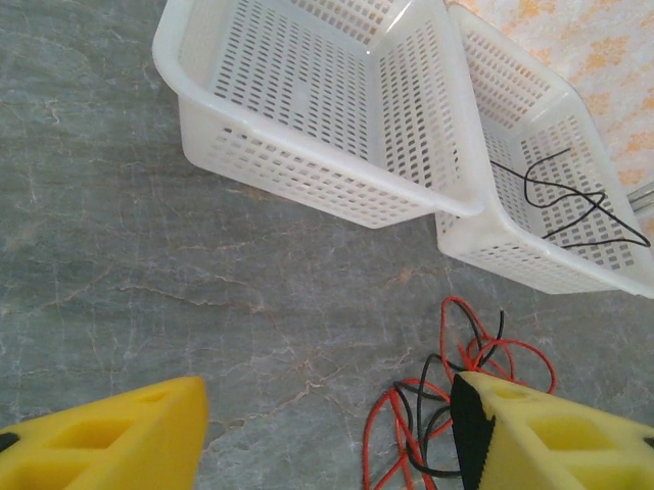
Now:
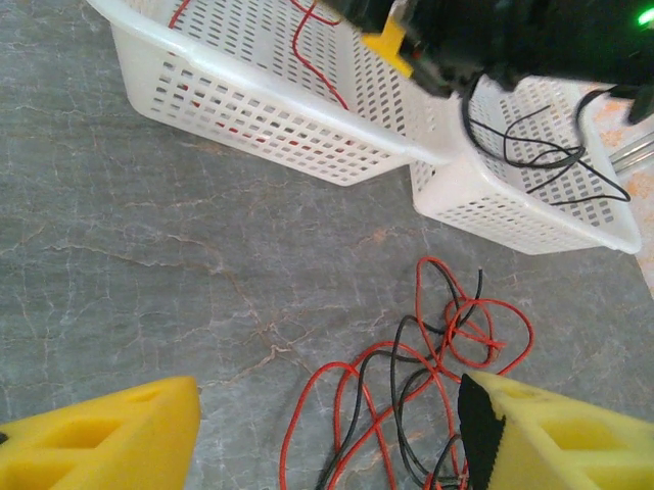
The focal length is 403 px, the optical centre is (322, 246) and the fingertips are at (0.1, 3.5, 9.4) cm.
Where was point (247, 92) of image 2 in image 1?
[293, 152]
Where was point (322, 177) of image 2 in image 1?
[353, 220]
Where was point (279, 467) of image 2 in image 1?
out of view
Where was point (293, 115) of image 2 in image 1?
[332, 171]
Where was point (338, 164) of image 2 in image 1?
[370, 211]
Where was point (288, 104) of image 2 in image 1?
[328, 162]
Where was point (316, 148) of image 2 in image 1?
[350, 197]
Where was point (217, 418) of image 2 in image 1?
[257, 449]
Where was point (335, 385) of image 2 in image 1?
[364, 420]
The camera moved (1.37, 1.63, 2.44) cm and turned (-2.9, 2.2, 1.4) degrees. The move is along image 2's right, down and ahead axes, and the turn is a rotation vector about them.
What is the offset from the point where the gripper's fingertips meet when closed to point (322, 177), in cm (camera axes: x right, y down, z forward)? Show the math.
Match in image 1: (353, 220)
Lens distortion: small
With the camera's turn undone = (353, 220) rotated by (2.9, -2.2, -1.4) degrees = (337, 199)
Shift in y = 199 − 177 = 22 px
Pixels from centre = 199 − 246 = -47 px
Depth = (focal length × move down − pixels from centre × move ahead) / shift = (403 × 1.63 − (-47) × 2.44) / 22 = (656.89 − (-114.68)) / 22 = 771.57 / 22 = 35.1 cm
Right of the camera = (x − centre x) × depth / focal length = (322 − 322) × 35.1 / 403 = 0.0 cm
Down from the camera = (y − centre y) × depth / focal length = (177 − 246) × 35.1 / 403 = -6.0 cm
From the fingertips = (right, down, depth) − fingertips = (0.0, -6.0, 35.1) − (0.1, 3.5, 9.4) = (-0.1, -9.5, 25.7) cm
If I closed now, would that point be between the fingertips? no
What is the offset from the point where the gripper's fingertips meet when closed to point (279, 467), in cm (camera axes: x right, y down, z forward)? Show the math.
Match in image 1: out of view, so can't triangulate
Depth by eye ≈ 24.1 cm
Right of the camera ≈ -2.5 cm
Down from the camera ≈ 13.4 cm
From the fingertips = (right, down, depth) − fingertips = (-2.5, 13.4, 24.1) − (0.1, 3.5, 9.4) = (-2.6, 9.9, 14.7) cm
If I closed now, would that point be between the fingertips? no
